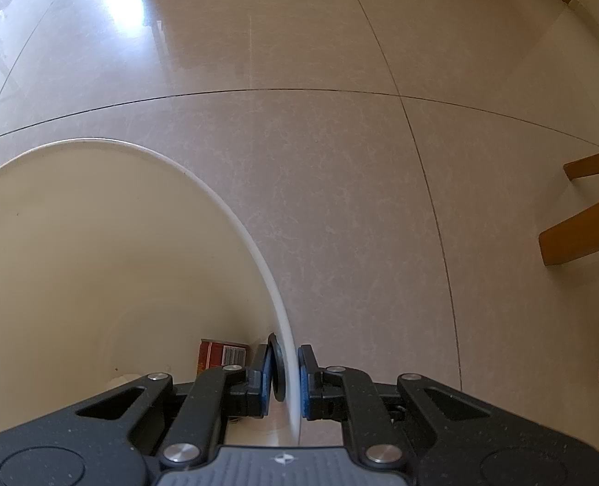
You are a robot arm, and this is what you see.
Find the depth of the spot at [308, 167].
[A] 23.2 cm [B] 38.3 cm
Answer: B
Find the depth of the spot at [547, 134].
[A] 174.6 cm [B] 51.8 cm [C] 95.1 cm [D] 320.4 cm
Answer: B
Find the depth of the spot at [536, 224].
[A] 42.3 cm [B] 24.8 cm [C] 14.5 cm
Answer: A
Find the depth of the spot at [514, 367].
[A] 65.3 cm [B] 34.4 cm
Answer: B
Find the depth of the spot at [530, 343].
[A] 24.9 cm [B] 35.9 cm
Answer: B
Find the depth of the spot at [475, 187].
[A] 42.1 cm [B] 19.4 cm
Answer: A
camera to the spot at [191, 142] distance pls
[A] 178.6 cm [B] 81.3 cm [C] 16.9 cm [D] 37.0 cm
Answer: D
